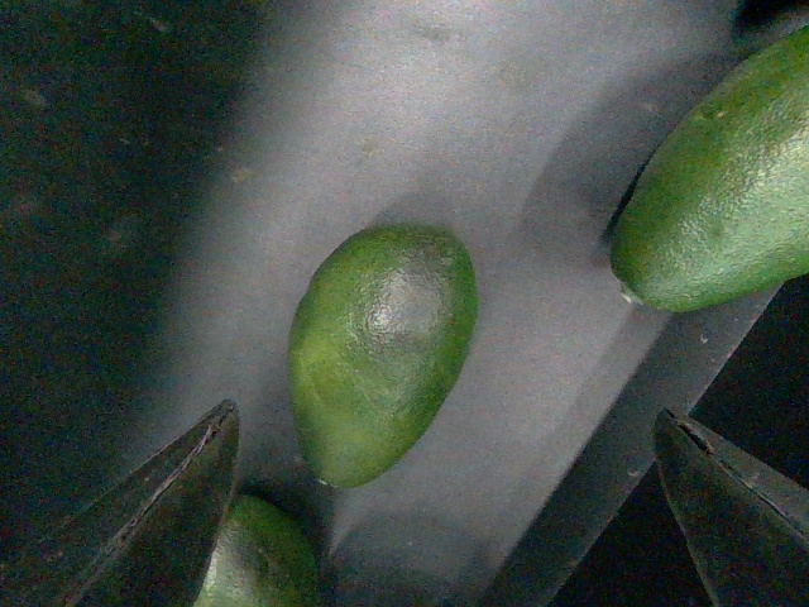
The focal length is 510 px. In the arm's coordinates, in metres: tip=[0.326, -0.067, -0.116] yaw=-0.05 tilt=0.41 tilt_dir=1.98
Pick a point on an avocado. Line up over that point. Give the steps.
Avocado: at (383, 349)
Spot straight below the gripper: (461, 361)
Offset right in the picture ≈ -0.021 m
Offset up in the picture ≈ 0.005 m
Picture right, in the arm's axes = (cos(yaw), sin(yaw)) = (cos(-0.05), sin(-0.05)) = (0.999, -0.050)
Picture up, in the arm's axes = (-sin(yaw), cos(yaw)) = (0.050, 0.999)
Move = offset right · picture right + offset up · picture up = -0.021 · (0.999, -0.050) + 0.005 · (0.050, 0.999) = (-0.021, 0.006) m
New position = tip + move = (0.326, -0.067) + (-0.021, 0.006) = (0.305, -0.061) m
Distance to move = √((-0.021)² + 0.006²) = 0.022 m
Lined up before moving (within 0.02 m)? 0.022 ≥ 0.02, so no
